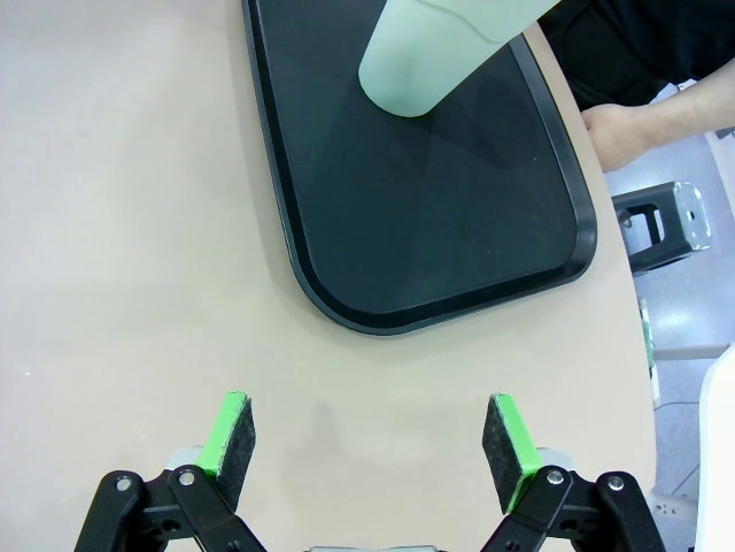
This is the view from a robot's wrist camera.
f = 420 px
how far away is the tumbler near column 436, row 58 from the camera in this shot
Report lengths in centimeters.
22 cm
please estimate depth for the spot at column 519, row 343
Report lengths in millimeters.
304 mm
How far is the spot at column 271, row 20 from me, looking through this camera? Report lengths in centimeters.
28 cm
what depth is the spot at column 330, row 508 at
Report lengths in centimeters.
24 cm
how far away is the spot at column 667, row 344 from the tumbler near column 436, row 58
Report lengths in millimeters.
1908 mm
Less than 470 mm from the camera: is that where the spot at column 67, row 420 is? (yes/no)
yes
